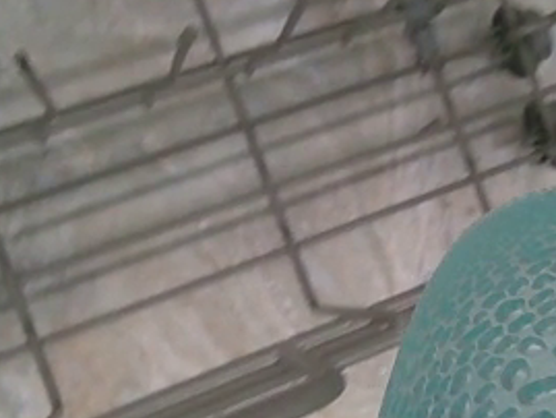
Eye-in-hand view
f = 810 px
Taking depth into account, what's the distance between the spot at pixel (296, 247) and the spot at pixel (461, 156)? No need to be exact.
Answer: 93 millimeters.
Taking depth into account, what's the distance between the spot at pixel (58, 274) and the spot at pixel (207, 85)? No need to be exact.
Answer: 107 millimeters.
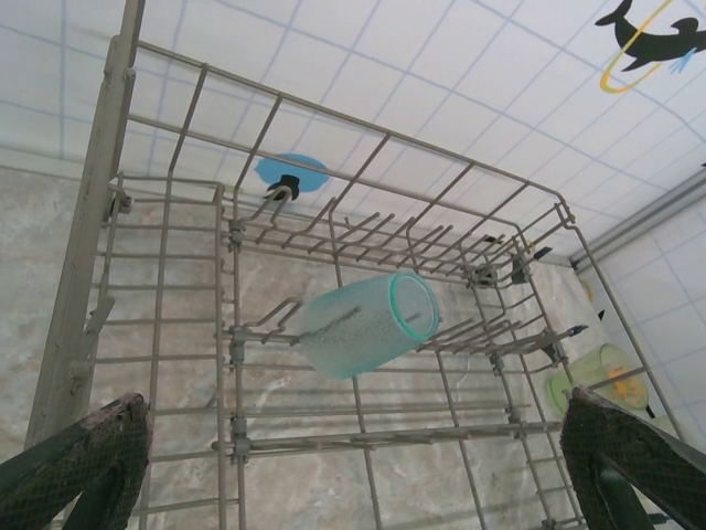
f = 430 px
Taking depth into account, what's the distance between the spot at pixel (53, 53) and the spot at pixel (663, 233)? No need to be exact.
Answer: 894 millimeters.
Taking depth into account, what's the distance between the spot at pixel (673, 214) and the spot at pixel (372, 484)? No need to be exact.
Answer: 703 millimeters.
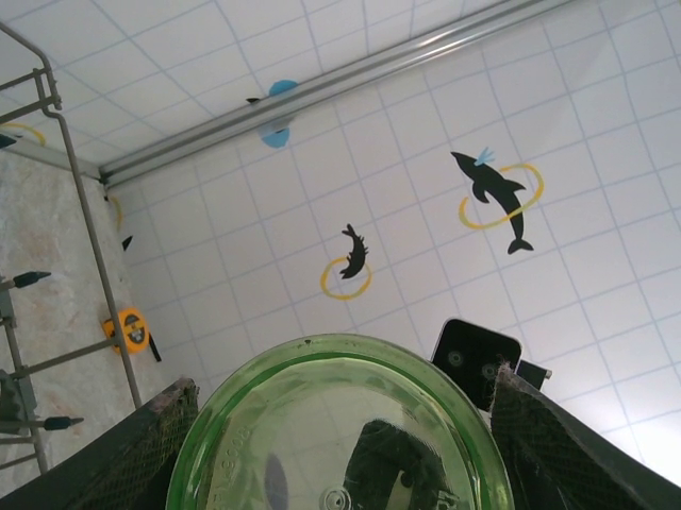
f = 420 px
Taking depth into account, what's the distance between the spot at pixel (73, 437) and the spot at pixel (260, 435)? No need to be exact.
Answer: 437 millimeters.
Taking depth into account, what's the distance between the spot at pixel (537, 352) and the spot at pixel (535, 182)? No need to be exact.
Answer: 257 millimeters.
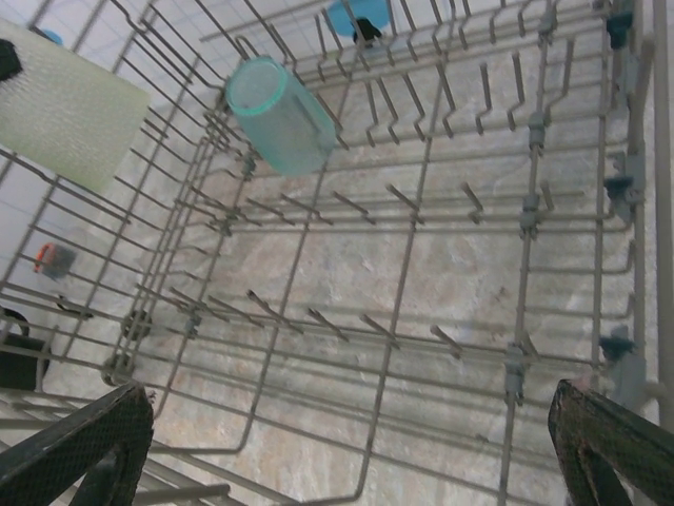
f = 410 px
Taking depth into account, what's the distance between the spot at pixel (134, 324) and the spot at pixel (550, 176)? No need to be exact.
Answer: 468 millimeters.
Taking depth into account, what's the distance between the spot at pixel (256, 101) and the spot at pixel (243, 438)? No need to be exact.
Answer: 291 millimeters.
